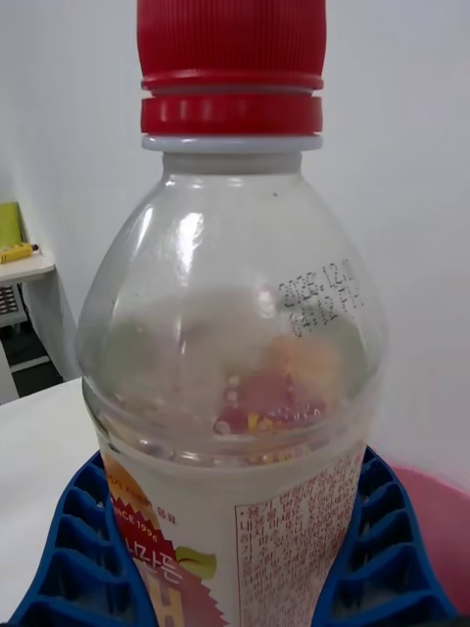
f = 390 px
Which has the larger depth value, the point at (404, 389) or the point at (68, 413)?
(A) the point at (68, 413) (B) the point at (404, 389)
(A)

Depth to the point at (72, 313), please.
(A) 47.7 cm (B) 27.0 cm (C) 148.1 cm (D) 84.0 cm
(C)

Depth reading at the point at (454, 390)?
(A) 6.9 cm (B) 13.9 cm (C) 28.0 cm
(C)

